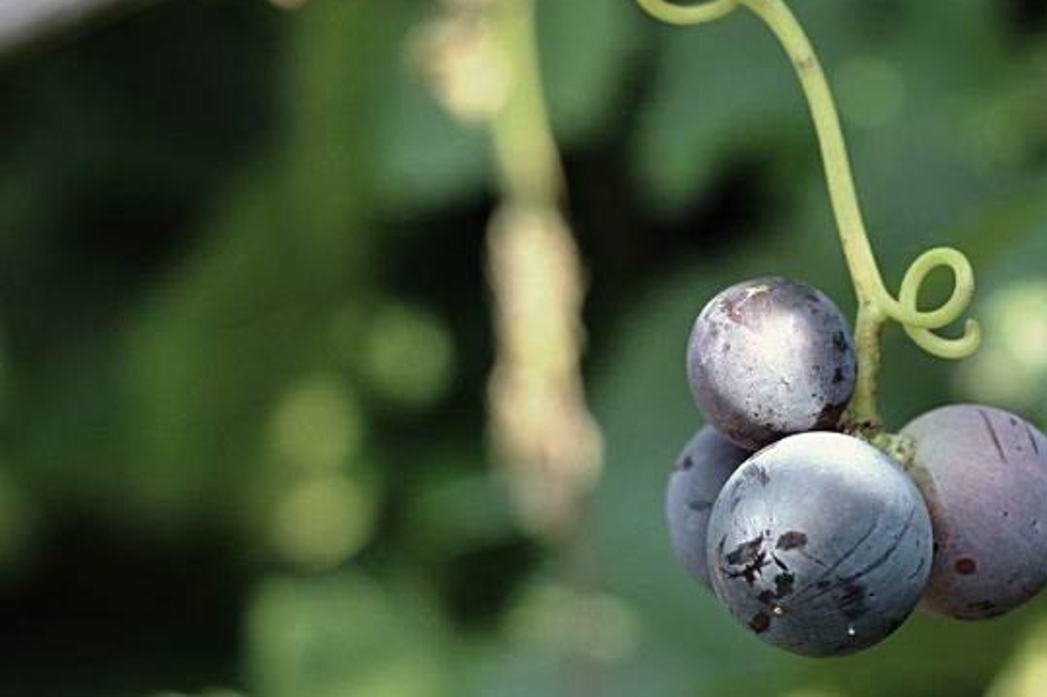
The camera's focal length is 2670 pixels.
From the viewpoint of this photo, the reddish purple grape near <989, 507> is 8 inches away.
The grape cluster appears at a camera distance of 7 inches.
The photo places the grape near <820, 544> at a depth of 7 inches.
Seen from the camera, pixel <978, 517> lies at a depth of 8 inches.
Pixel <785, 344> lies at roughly 8 inches from the camera.
